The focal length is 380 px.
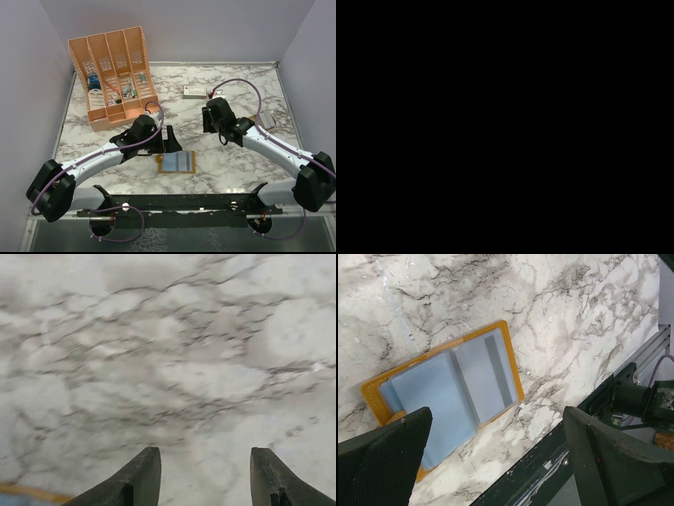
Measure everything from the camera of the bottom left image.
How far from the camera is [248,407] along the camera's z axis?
261mm

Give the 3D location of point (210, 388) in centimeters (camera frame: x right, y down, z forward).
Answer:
(3.1, 0.6, 26.6)

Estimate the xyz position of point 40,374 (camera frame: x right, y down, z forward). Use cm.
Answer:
(-8.9, -0.3, 28.8)

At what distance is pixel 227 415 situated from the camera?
0.26 m

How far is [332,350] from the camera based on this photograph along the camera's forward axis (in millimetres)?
252

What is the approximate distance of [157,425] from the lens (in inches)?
10.72

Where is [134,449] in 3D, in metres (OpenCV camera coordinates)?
(-0.023, 0.050, 0.275)

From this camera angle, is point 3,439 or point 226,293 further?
point 3,439

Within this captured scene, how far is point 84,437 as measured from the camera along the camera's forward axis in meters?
0.28

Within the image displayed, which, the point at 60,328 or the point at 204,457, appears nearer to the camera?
the point at 204,457

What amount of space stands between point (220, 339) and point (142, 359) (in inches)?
2.23

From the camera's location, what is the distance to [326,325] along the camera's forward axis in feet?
0.83

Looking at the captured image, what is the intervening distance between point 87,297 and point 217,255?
3.80 inches

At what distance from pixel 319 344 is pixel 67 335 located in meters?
0.18

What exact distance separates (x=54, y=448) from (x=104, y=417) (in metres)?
0.04

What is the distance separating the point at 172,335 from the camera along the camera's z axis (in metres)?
0.27

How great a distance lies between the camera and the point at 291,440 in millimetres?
255

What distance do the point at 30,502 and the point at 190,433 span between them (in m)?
0.13

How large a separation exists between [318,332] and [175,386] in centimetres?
10.6

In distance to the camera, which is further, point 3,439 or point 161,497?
point 3,439

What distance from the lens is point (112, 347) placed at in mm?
279
